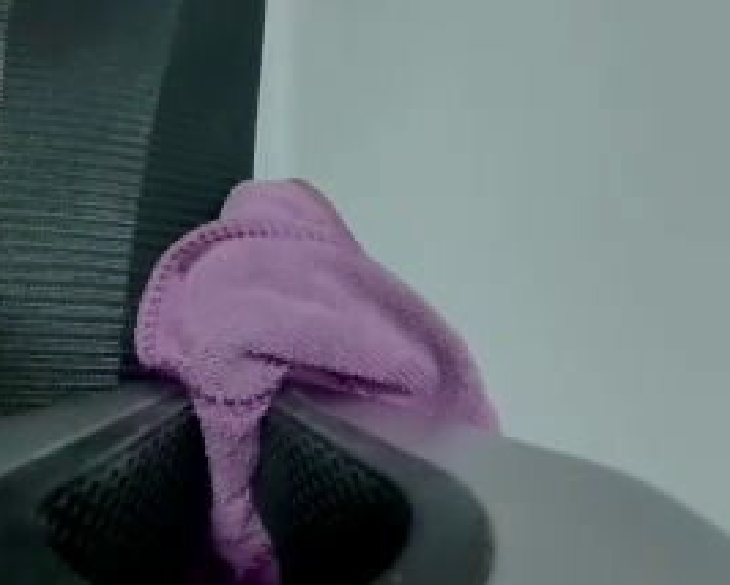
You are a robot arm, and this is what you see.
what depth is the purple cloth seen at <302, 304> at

approximately 0.102 meters

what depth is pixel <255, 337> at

approximately 0.096 meters

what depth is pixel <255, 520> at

approximately 0.112 meters

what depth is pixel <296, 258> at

approximately 0.103 meters

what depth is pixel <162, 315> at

approximately 0.095 meters

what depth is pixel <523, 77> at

approximately 0.158 meters

